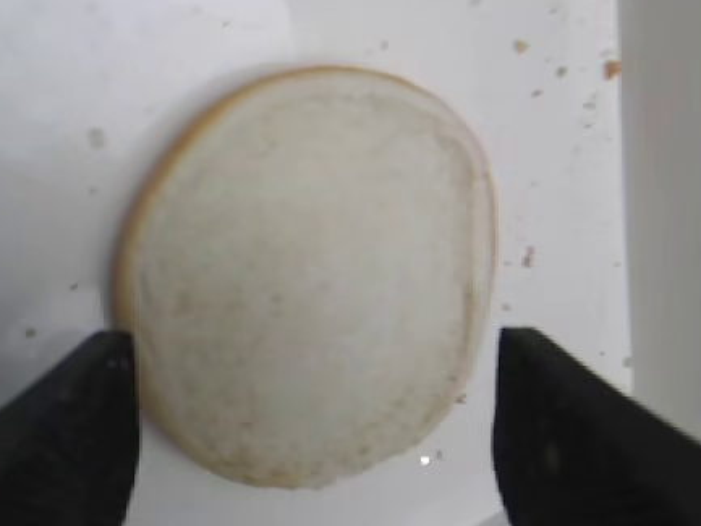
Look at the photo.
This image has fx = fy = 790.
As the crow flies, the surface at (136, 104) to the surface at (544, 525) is 10.2 centimetres.
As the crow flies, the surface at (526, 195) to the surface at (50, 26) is 12.6 centimetres.
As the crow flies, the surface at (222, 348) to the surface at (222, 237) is 2.3 centimetres.
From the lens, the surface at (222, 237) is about 15.7 centimetres away.
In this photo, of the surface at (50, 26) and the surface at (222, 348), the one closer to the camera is the surface at (50, 26).
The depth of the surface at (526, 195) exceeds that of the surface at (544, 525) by 10.6 centimetres.
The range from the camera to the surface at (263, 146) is 15.6 centimetres.
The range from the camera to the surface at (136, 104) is 15.0 centimetres.
